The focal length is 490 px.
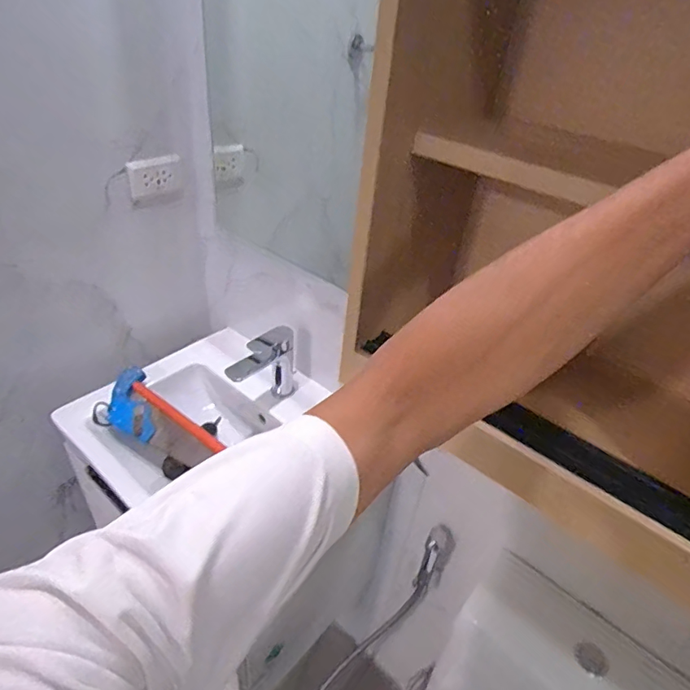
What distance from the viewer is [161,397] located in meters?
1.07

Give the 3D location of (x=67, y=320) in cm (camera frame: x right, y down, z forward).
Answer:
(-59.9, -5.2, 104.8)

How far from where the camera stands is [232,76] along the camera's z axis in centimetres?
103.8

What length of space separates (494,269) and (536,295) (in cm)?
2.6

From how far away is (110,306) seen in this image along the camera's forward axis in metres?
1.08

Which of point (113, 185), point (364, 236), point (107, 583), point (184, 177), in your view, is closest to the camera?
point (107, 583)

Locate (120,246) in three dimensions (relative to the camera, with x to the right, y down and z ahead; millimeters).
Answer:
(-493, -215, 1068)

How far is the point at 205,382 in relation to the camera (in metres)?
1.12

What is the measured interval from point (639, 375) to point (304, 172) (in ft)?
3.45

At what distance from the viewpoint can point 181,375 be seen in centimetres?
108.5

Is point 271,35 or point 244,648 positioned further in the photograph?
point 271,35

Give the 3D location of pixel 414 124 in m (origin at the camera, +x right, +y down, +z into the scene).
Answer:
(0.068, -0.216, 0.477)

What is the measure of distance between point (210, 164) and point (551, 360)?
0.95 meters

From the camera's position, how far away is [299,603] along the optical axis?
1.04 meters

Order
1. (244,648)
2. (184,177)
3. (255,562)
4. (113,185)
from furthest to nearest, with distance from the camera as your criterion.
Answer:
1. (184,177)
2. (113,185)
3. (244,648)
4. (255,562)

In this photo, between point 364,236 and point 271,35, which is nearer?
point 364,236

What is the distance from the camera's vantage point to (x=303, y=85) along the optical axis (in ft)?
4.18

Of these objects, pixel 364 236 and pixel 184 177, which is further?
pixel 184 177

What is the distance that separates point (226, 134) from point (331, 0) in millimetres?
509

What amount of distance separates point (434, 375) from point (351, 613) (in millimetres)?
1094

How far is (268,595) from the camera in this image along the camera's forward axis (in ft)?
0.76

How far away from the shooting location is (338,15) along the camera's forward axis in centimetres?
127.6
